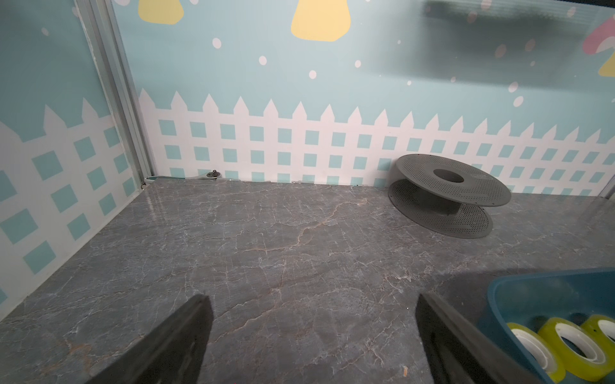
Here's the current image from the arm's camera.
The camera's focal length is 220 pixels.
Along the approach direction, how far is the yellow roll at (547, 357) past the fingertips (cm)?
5.3 centimetres
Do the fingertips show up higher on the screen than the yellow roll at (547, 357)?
yes
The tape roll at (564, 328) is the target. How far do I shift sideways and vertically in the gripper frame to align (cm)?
28.1 centimetres right; 15.1 centimetres down
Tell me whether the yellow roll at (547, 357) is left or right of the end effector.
right
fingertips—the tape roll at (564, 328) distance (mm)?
330 millimetres
